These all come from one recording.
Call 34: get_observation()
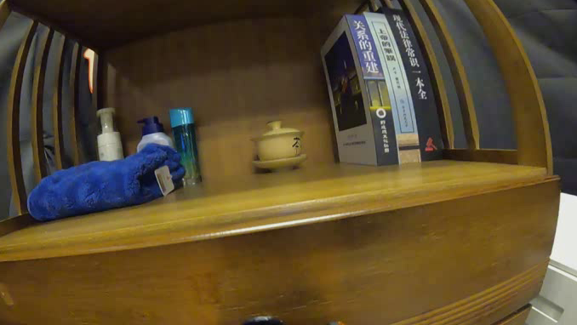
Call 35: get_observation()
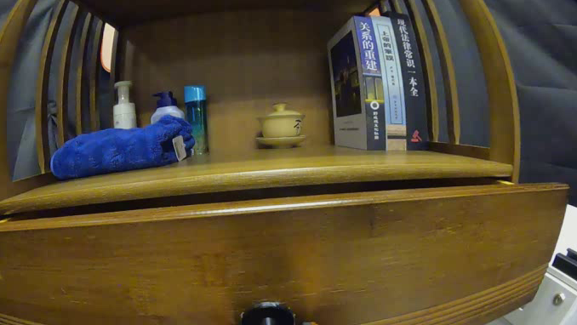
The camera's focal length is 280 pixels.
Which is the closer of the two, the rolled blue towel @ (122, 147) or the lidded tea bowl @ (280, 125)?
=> It's the rolled blue towel.
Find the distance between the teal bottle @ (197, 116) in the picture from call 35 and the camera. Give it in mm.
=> 556 mm or so.
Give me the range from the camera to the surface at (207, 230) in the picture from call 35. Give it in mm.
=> Around 124 mm.
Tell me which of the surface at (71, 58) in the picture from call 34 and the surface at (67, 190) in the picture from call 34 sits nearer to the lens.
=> The surface at (67, 190) in the picture from call 34 is nearer the lens.
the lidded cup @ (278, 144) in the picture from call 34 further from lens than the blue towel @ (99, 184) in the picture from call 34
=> Yes.
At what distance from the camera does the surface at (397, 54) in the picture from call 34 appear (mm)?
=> Roughly 351 mm from the viewpoint.
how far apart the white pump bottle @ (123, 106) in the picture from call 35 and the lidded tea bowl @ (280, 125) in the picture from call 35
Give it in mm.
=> approx 346 mm
